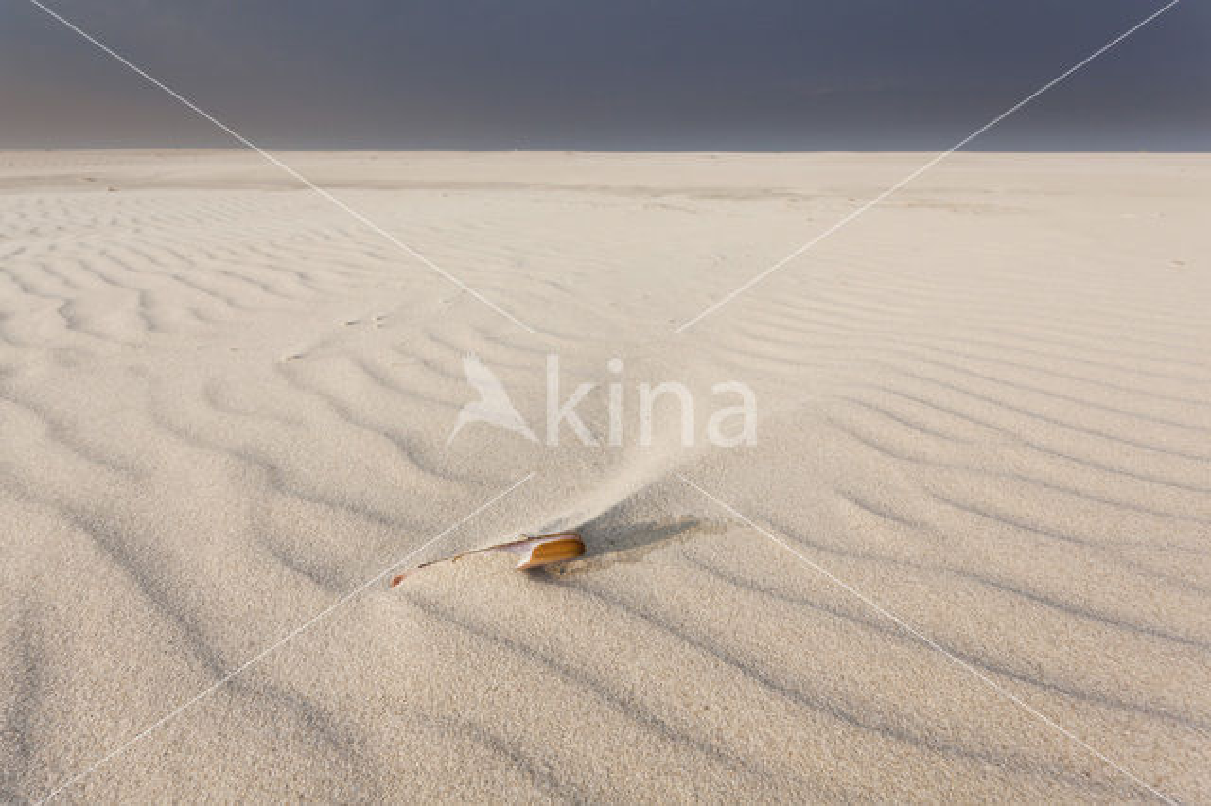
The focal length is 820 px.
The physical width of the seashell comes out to 21 millimetres.
